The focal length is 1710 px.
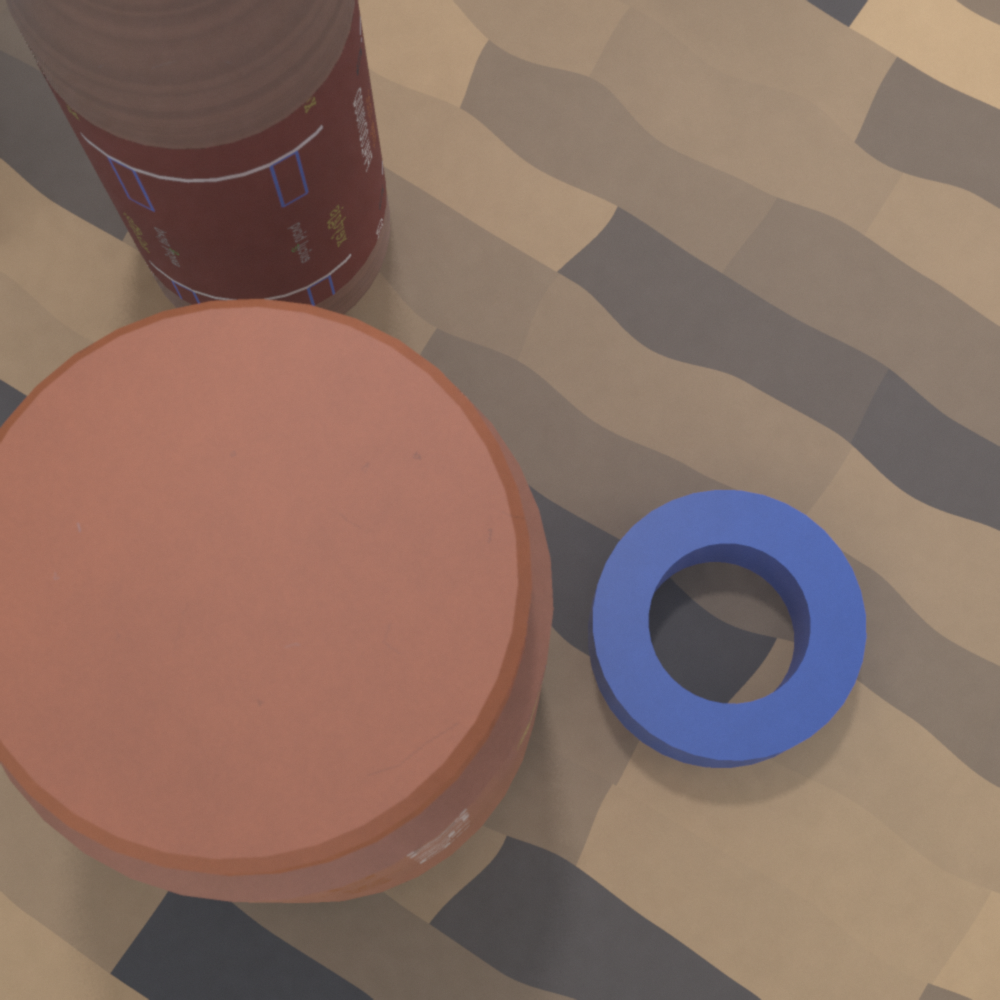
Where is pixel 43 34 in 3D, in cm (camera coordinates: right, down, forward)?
(-6.9, -7.0, 25.7)

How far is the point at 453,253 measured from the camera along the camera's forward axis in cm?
37.4

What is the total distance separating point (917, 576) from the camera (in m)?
0.358

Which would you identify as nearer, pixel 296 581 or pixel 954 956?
pixel 296 581

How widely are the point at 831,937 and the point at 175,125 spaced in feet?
0.659

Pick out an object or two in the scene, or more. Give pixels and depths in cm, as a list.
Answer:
- jar (265,605): 23.8 cm

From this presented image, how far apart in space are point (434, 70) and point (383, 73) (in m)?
0.011

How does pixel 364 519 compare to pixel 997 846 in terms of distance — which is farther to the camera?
pixel 997 846

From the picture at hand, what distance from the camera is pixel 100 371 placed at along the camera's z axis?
0.805 feet

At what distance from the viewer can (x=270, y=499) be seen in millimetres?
241

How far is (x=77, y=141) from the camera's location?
380 mm

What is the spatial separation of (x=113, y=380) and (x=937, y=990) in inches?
8.07

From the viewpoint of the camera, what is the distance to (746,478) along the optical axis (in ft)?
1.189

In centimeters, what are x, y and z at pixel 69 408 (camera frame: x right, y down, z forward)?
(-6.2, -1.3, 24.4)

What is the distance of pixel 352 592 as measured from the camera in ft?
0.781

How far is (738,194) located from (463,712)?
0.598 feet

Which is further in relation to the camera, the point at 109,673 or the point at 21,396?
the point at 21,396

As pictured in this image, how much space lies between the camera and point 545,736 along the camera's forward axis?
0.350 m
